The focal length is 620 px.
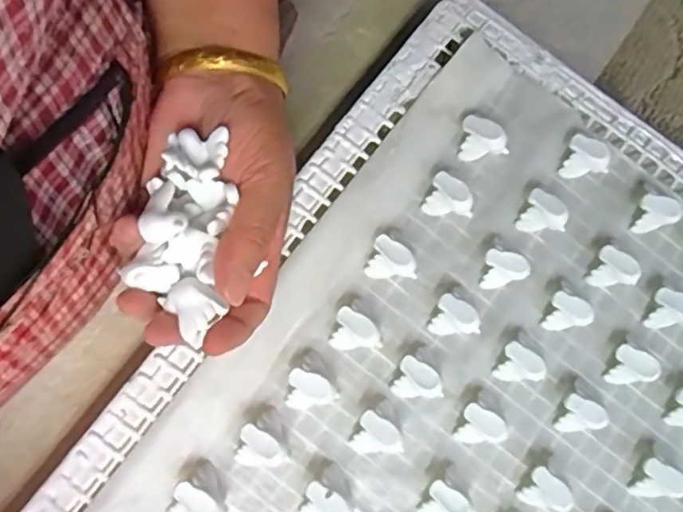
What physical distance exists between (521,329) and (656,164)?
139mm

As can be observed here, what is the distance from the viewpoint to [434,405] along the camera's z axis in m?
0.35

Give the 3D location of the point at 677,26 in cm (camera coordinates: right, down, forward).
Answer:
(26.2, -17.9, 48.8)

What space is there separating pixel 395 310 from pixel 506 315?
0.07 metres

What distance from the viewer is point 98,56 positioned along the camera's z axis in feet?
0.82

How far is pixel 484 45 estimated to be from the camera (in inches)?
15.67

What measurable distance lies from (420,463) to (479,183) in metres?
0.17

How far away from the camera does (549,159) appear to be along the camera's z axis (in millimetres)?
381

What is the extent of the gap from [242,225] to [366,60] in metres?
0.22

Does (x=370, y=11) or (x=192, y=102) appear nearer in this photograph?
(x=192, y=102)

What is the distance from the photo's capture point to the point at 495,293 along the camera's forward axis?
37.0cm

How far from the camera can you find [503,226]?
1.222 feet

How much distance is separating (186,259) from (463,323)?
0.505ft

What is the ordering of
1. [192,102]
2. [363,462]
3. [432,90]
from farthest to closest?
1. [432,90]
2. [363,462]
3. [192,102]

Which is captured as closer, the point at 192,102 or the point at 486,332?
the point at 192,102

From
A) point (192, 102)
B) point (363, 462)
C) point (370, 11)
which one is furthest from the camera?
point (370, 11)

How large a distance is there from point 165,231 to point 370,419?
5.72 inches

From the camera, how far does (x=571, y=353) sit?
366mm

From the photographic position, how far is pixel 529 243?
1.224 ft

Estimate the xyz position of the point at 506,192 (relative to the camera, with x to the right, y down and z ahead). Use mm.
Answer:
(99, -38, 374)

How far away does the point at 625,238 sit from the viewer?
14.96 inches

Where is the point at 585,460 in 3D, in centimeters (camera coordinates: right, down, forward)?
(14.1, 11.9, 35.8)

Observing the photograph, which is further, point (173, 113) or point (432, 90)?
point (432, 90)
